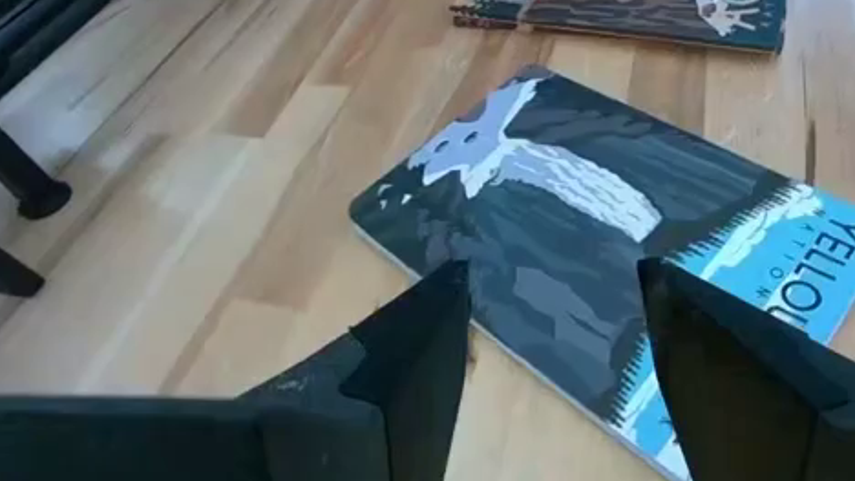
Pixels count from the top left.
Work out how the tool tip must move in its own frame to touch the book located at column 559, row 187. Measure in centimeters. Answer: Shift 1.9cm right, 4.7cm down and 19.3cm forward.
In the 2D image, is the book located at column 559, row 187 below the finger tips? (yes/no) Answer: No.
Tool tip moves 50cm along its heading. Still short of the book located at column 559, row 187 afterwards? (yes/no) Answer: no
